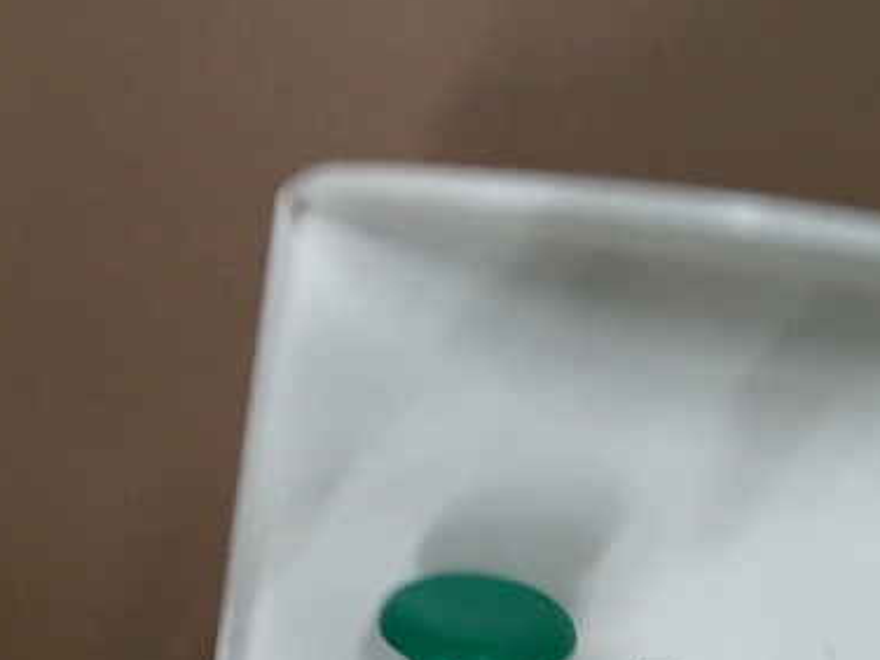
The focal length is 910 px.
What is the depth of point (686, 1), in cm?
26.7
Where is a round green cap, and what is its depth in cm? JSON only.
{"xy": [478, 635], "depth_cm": 22.4}
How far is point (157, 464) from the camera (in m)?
0.270
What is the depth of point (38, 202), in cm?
26.3
